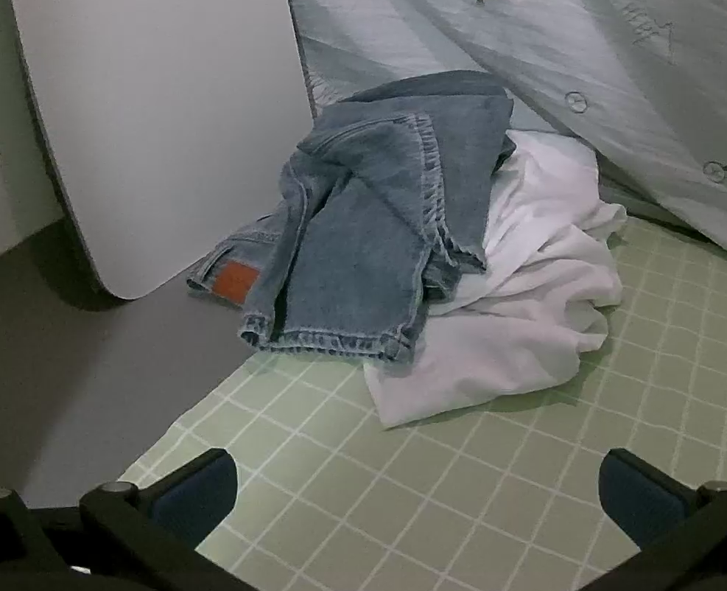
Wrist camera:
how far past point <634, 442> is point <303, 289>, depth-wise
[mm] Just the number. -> 125
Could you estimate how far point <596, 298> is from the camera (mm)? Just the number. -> 444
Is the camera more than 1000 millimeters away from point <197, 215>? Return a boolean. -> false
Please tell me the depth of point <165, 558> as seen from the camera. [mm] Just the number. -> 71
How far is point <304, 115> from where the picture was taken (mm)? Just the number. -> 751
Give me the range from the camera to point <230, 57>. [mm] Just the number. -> 645
